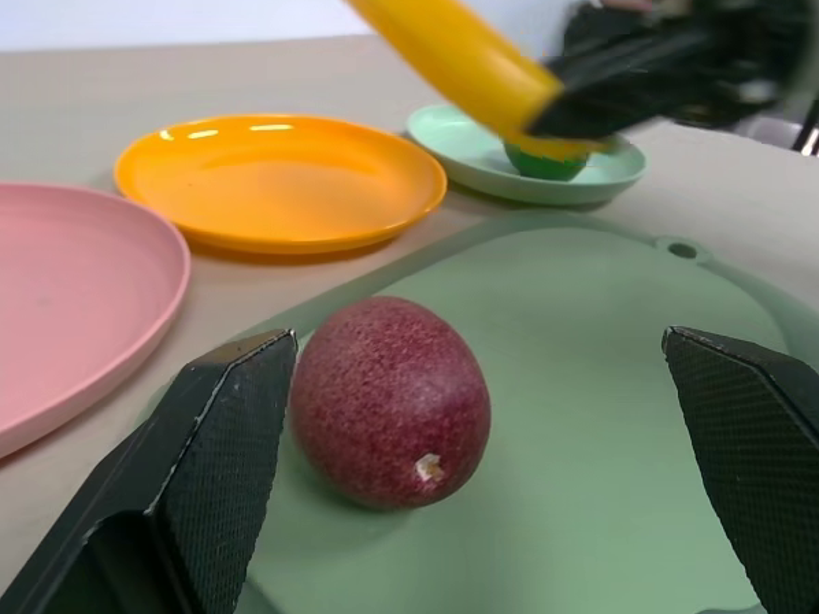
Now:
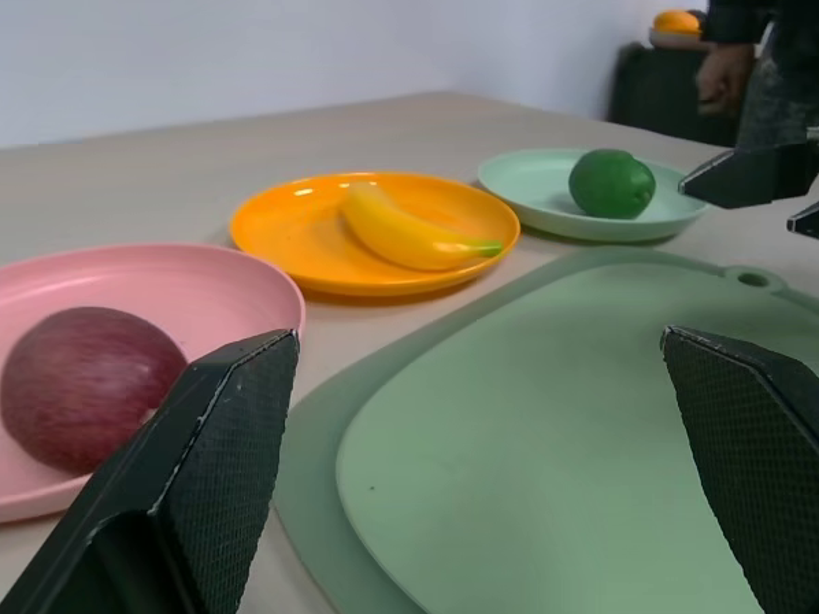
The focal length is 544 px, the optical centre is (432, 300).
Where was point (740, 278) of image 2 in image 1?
[670, 249]
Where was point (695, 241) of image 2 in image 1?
[626, 207]
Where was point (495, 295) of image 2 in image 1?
[414, 257]
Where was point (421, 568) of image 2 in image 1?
[298, 573]
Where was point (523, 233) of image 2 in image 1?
[450, 190]
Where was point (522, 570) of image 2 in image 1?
[414, 573]
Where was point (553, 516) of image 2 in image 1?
[455, 508]
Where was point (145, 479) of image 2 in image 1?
on the gripper
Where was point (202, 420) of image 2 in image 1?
on the gripper
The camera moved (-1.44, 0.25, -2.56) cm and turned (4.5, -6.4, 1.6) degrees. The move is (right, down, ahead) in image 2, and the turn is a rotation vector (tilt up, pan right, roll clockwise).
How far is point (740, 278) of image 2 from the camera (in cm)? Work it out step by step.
Match in image 1: (670, 249)
Lens distortion: small
Corrected for the turn = (670, 249) rotated by (-4.5, 6.4, -1.6) degrees = (744, 282)
Disparity in x = 744 - 740 = 4 px, too small to triangulate
Depth ≈ 35.9 cm
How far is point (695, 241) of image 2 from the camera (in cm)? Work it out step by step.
Match in image 1: (626, 207)
Lens distortion: small
Corrected for the turn = (626, 207) rotated by (-4.5, 6.4, -1.6) degrees = (693, 241)
Disparity in x = 693 - 695 = -2 px, too small to triangulate
Depth ≈ 41.2 cm
